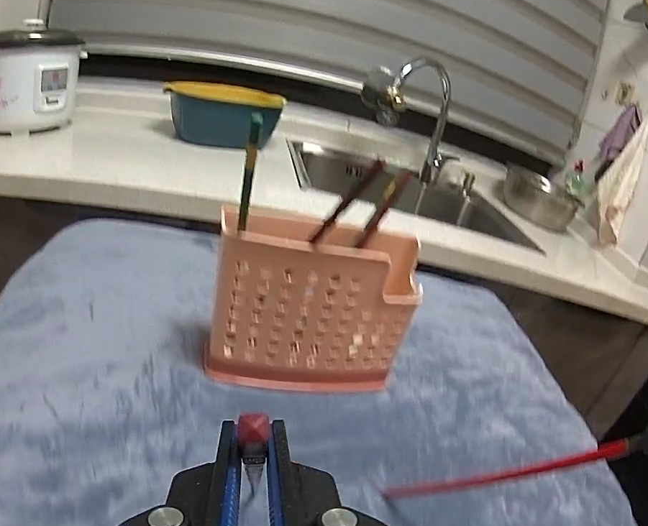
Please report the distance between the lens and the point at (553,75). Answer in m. Roughly 1.224 m
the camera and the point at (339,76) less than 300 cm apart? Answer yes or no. Yes
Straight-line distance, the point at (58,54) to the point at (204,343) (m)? Roughly 0.718 m
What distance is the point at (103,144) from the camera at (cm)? Roughly 77.9 cm
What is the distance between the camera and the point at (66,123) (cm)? Roughly 84.5 cm
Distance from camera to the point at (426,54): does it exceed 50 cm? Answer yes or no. Yes
